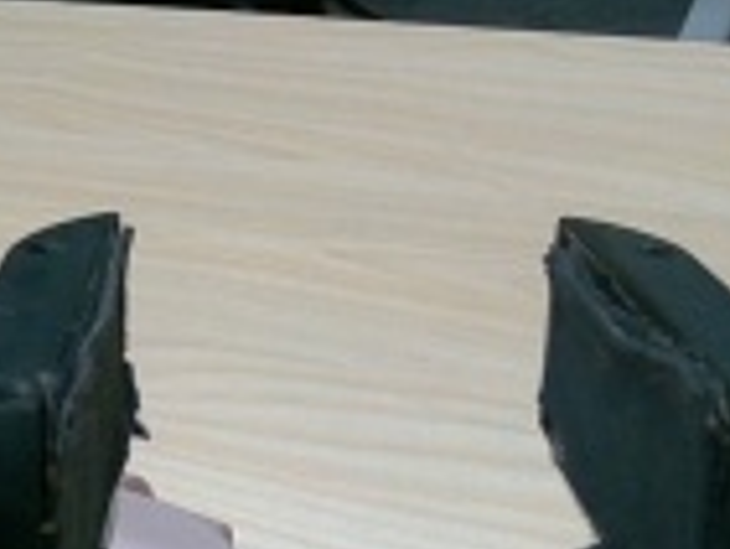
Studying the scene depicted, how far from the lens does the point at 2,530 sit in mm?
72

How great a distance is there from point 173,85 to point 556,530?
0.308 metres

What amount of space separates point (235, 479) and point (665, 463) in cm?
28.9

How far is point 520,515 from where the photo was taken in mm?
337

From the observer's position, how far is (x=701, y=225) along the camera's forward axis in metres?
0.421

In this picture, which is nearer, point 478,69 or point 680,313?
point 680,313

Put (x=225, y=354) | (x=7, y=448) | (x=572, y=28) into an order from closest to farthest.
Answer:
1. (x=7, y=448)
2. (x=225, y=354)
3. (x=572, y=28)

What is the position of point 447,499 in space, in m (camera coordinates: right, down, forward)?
(0.024, 0.067, 0.344)

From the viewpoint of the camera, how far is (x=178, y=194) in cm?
47.8

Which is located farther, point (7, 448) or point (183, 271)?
point (183, 271)

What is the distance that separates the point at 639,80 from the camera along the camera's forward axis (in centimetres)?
49.6

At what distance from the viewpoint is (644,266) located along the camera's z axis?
3.72 inches

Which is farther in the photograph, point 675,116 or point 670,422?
point 675,116

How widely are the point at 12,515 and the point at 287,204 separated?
39.3 centimetres

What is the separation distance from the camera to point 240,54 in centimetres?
55.9

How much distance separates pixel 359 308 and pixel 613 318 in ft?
1.055

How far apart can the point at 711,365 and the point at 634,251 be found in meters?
0.020

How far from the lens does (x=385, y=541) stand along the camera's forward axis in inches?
13.23

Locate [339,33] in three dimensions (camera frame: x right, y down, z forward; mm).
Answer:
(-14, -121, 563)

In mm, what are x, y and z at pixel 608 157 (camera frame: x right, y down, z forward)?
(95, -47, 458)

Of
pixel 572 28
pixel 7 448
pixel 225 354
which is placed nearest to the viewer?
pixel 7 448

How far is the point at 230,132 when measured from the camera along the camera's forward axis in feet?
1.672

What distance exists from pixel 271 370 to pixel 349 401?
0.106 ft
